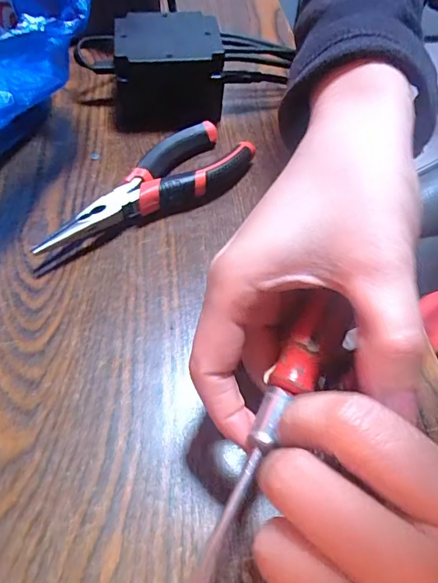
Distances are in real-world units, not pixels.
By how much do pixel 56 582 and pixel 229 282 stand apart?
0.13m

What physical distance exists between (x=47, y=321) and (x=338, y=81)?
17.8 centimetres

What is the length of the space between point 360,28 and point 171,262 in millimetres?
148

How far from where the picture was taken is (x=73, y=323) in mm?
233

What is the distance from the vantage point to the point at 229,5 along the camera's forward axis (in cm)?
64.8

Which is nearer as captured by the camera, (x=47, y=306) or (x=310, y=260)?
(x=310, y=260)

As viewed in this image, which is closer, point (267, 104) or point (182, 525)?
point (182, 525)

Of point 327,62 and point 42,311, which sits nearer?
point 327,62

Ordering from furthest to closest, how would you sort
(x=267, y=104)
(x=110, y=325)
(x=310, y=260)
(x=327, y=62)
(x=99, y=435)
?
(x=267, y=104), (x=110, y=325), (x=99, y=435), (x=327, y=62), (x=310, y=260)

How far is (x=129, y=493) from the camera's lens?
0.608ft

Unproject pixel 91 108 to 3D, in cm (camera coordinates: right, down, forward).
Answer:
(-9.9, -14.2, 34.2)

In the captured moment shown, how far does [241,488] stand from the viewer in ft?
0.48

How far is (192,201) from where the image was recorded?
0.936ft

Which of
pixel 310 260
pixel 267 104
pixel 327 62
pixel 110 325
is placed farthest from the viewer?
pixel 267 104

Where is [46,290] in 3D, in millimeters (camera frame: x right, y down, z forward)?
(-96, 0, 244)

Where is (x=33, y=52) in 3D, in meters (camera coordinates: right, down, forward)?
(-0.105, -0.135, 0.249)

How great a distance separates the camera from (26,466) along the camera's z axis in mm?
189

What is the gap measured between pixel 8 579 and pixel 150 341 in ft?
0.38

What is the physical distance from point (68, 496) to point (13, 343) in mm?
84

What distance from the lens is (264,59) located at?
1.100ft

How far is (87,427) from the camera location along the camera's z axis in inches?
7.91

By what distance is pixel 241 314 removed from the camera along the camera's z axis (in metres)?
0.15

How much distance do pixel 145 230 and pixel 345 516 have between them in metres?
0.21
